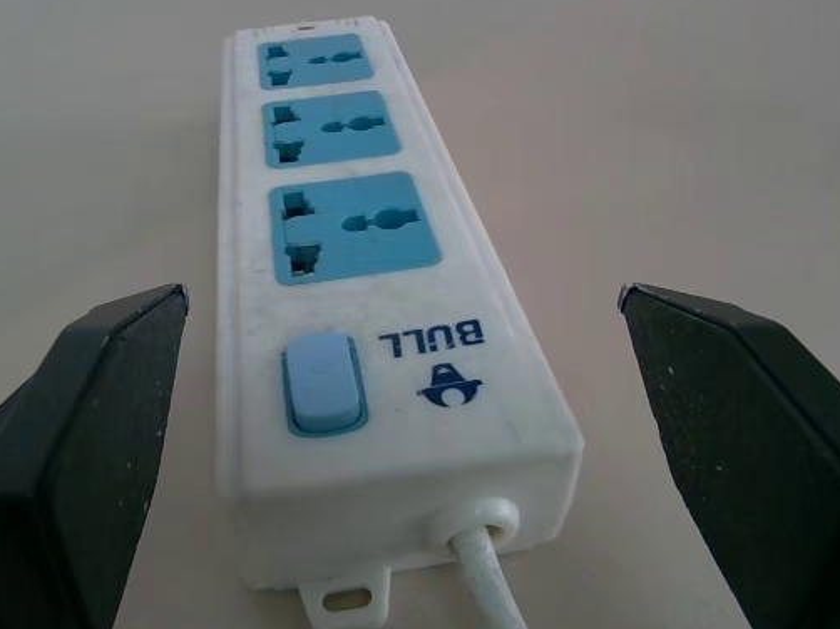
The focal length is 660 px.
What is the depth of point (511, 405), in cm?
9.8
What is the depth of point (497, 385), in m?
0.10
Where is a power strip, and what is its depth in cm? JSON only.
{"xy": [395, 419], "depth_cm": 9.7}
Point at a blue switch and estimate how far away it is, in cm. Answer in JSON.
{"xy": [320, 365], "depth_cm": 10.2}
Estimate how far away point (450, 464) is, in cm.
9.2
